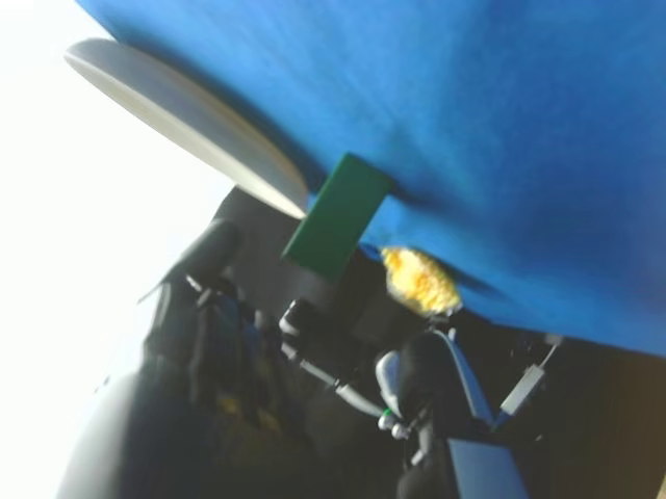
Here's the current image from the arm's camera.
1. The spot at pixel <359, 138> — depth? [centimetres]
Roughly 12.0 centimetres.
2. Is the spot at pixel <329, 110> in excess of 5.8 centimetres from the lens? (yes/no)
yes
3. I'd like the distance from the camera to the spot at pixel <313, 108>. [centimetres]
Somewhere near 11.7 centimetres.
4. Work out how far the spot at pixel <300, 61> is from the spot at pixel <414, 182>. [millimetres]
Best guess: 58 millimetres.
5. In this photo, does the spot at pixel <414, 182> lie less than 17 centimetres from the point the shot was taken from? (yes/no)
yes
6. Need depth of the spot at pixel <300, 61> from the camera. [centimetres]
Around 9.2 centimetres.
